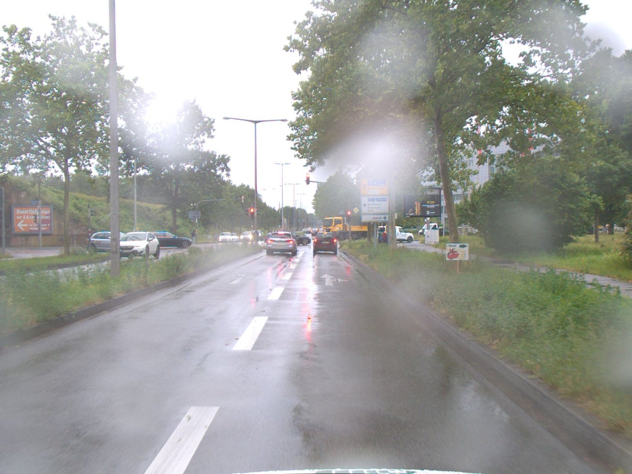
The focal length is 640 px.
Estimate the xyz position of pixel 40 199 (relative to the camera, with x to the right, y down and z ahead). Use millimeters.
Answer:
(-28716, -3736, 67372)

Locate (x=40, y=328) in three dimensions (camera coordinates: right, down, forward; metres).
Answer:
(-3.92, 1.24, 9.21)

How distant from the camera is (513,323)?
7928 millimetres

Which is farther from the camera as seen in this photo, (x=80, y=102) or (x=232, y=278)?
(x=80, y=102)

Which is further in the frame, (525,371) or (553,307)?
(553,307)

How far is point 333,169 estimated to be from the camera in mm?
44716

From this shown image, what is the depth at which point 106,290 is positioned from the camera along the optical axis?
41.4 feet

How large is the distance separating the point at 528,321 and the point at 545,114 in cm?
992

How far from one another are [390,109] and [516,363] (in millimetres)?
25178

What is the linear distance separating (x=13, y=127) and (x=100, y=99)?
16.2ft

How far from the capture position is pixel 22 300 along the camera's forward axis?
10584 millimetres

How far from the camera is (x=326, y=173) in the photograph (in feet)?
147

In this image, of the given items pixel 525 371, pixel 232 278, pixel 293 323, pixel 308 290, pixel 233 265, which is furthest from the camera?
pixel 308 290

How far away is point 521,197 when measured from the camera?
36.3m

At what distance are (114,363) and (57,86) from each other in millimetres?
28534

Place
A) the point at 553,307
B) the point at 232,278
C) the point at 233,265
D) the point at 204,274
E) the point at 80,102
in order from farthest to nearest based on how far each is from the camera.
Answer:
1. the point at 80,102
2. the point at 233,265
3. the point at 204,274
4. the point at 232,278
5. the point at 553,307

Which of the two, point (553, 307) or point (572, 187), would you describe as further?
point (572, 187)

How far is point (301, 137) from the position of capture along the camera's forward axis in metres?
46.1

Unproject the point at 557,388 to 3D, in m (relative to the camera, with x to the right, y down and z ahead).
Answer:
(2.22, 1.33, 5.82)

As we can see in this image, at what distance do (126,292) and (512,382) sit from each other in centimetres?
943

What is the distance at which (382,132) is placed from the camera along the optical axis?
29.1 metres

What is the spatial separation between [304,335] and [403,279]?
23.2 ft

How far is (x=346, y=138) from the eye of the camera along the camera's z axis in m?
35.9
